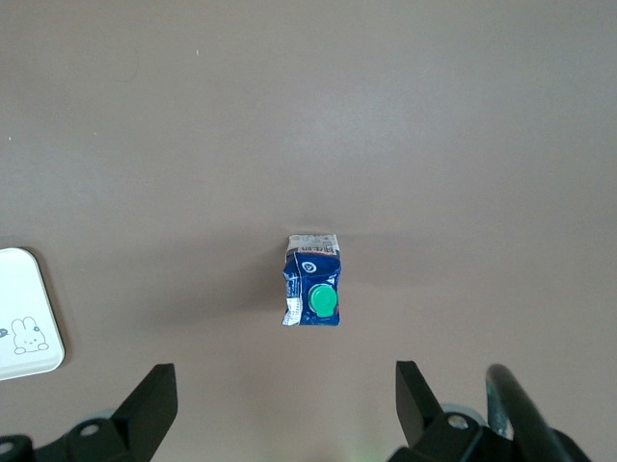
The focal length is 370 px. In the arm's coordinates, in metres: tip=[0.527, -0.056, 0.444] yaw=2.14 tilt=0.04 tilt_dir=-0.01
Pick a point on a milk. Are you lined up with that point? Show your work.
Milk: at (313, 292)
Going straight down, the gripper lands at: (307, 227)
Error right in the picture ≈ 0.010 m
Error up in the picture ≈ -0.044 m
Picture right, in the arm's axes = (cos(yaw), sin(yaw)) = (cos(2.14), sin(2.14)) = (-0.539, 0.842)
Picture up, in the arm's axes = (-sin(yaw), cos(yaw)) = (-0.842, -0.539)
Move = error right × picture right + error up × picture up = 0.010 × (-0.539, 0.842) + (-0.044) × (-0.842, -0.539) = (0.032, 0.032) m
Goal = tip + move = (0.527, -0.056) + (0.032, 0.032) = (0.559, -0.024) m
Distance to move = √(0.032² + 0.032²) = 0.045 m
Lined up (within 0.02 m)? 0.045 ≥ 0.02, so no
